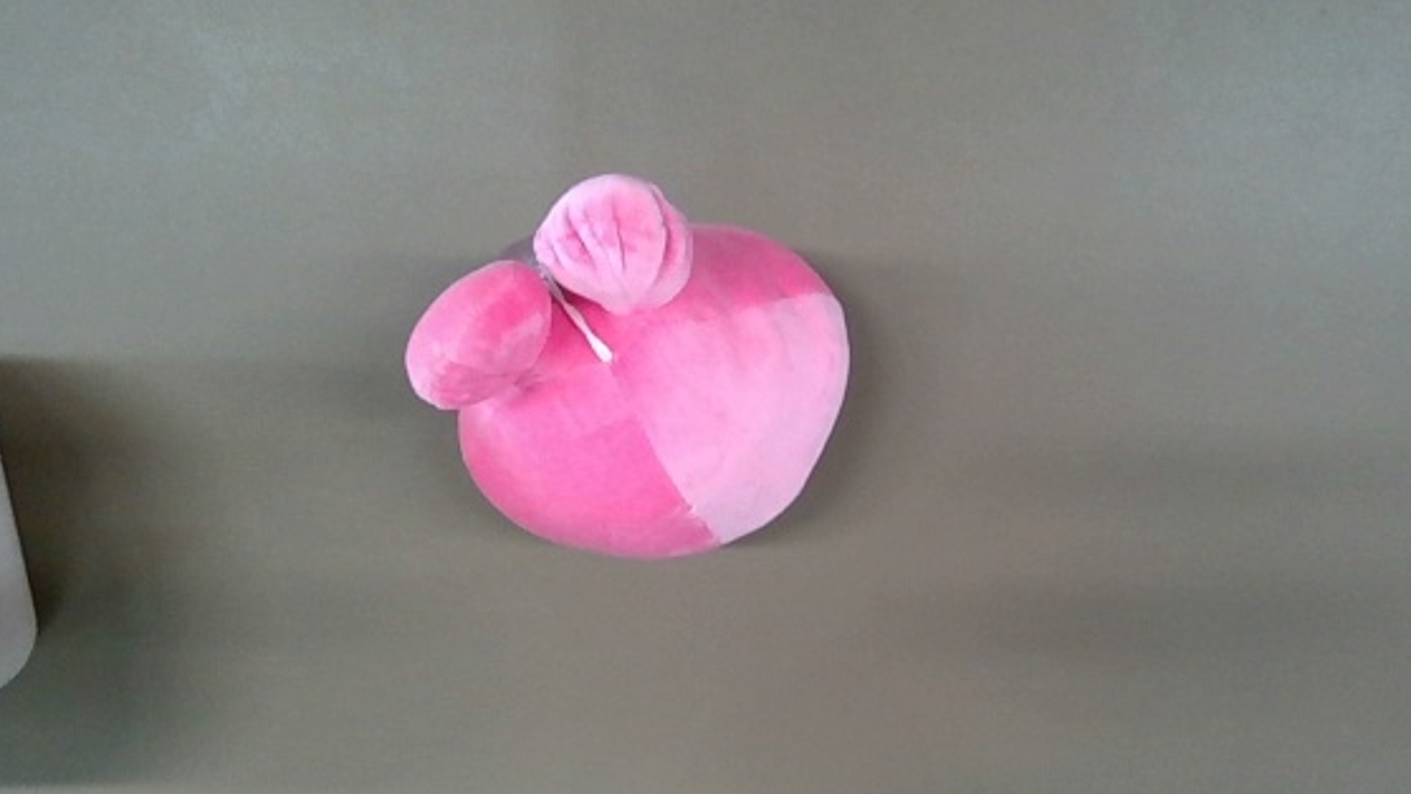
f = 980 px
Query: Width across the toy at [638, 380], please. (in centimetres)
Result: 17.3 centimetres
